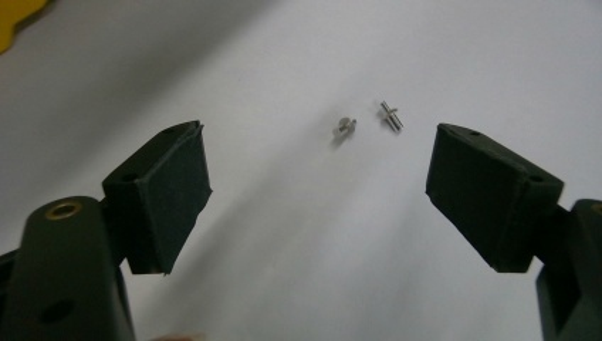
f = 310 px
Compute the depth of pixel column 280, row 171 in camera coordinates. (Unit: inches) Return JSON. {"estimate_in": 5.9}
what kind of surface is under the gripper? A plain, pale grey or white surface
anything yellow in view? Yes, at the top left corner
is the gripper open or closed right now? Open
